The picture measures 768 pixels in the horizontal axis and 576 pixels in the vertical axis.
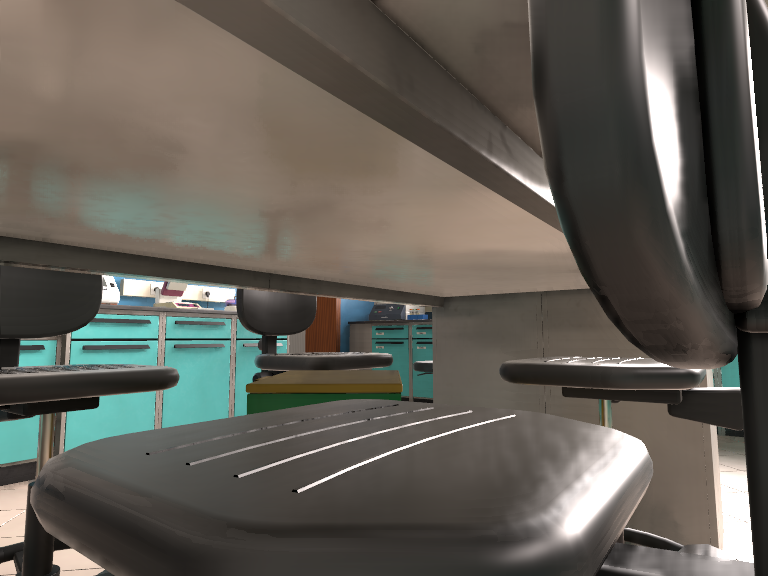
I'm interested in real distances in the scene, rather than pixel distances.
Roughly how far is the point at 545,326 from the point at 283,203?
4.590 ft

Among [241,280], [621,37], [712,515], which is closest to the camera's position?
[621,37]

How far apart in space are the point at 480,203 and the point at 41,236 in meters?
0.733

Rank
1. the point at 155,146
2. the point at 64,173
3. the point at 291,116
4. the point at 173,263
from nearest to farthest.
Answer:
1. the point at 291,116
2. the point at 155,146
3. the point at 64,173
4. the point at 173,263

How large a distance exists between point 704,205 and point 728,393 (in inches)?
39.36

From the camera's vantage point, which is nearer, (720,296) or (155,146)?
(720,296)

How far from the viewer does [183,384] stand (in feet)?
10.173

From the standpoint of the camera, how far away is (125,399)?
2803 millimetres

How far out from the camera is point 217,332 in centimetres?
332.8

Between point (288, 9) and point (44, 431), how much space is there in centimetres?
114.0

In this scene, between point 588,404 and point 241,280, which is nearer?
point 241,280

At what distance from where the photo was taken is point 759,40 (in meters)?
0.267

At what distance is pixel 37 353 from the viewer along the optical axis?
2500mm

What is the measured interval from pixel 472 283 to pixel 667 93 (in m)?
1.395

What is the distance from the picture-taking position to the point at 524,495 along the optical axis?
0.258m

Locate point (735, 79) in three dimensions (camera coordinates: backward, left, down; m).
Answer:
(-0.209, -0.150, -0.089)

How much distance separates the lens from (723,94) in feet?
0.687

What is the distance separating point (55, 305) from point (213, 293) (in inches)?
114.91

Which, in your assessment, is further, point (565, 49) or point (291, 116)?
point (291, 116)

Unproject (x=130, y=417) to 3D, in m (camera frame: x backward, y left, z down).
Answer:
(-2.819, 1.463, 0.747)

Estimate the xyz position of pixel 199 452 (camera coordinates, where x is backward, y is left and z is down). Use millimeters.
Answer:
(-358, 135, 121)

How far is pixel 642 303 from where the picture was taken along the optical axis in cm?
18.1

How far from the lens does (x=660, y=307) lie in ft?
0.590
